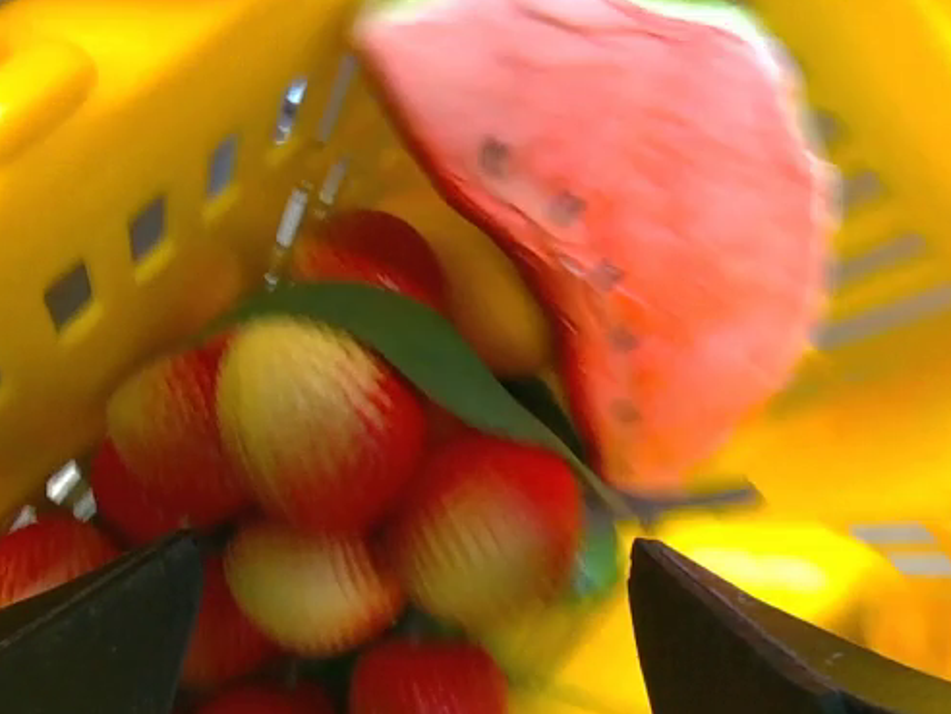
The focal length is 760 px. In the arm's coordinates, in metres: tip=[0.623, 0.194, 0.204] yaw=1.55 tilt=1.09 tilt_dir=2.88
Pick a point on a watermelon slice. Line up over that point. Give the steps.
Watermelon slice: pixel (621, 138)
Where the gripper would land: (413, 553)
Gap right in the image: about 0.017 m
Gap up in the image: about 0.065 m
Image right, in the arm's axes = (cos(yaw), sin(yaw)) = (cos(1.55), sin(1.55)) = (0.021, 1.000)
Image up, in the arm's axes = (-sin(yaw), cos(yaw)) = (-1.000, 0.021)
Move = gap right * image right + gap up * image up = 0.017 * (0.021, 1.000) + 0.065 * (-1.000, 0.021) = (-0.065, 0.018) m
New position = tip + move = (0.623, 0.194) + (-0.065, 0.018) = (0.558, 0.212) m
Length of the move = sqrt((-0.065)^2 + 0.018^2) = 0.067 m
Already lined up (within 0.02 m)? 0.067 >= 0.02, so no
